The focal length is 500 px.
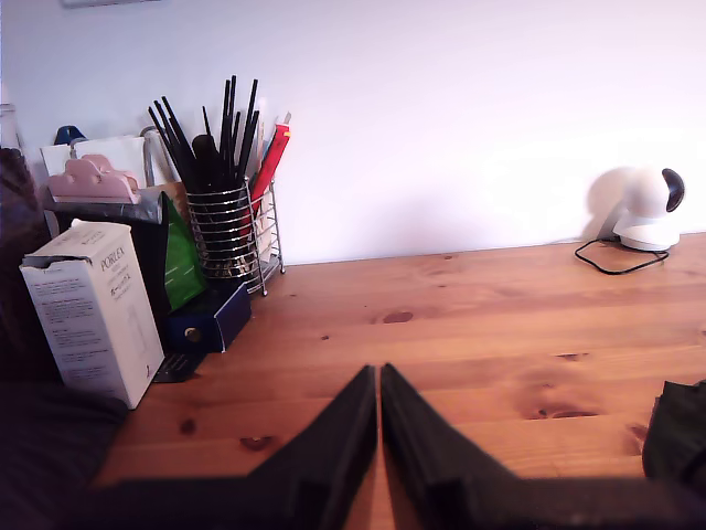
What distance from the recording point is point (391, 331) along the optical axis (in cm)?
57.1

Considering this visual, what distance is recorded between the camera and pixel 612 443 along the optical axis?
1.141 ft

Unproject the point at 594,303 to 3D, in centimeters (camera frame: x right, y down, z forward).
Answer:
(24.4, 3.0, 53.6)

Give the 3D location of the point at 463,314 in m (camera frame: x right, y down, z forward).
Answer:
(0.113, 0.045, 0.573)

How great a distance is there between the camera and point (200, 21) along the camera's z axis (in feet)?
2.130

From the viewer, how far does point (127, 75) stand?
0.672 metres

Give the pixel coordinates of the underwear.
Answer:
(678, 434)

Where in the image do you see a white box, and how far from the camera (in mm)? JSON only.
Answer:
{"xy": [94, 310], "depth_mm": 414}

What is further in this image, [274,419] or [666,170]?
[666,170]

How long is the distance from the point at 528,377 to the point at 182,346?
363mm

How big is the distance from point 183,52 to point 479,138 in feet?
1.390

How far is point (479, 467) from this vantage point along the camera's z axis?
0.264ft

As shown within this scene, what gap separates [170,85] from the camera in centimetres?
67.8

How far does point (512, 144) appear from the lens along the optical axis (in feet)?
2.416

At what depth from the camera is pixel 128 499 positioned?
0.056m

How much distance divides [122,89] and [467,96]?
473mm

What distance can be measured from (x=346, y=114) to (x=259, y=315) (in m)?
0.311

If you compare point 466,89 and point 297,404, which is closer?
point 297,404

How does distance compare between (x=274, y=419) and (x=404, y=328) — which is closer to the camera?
(x=274, y=419)
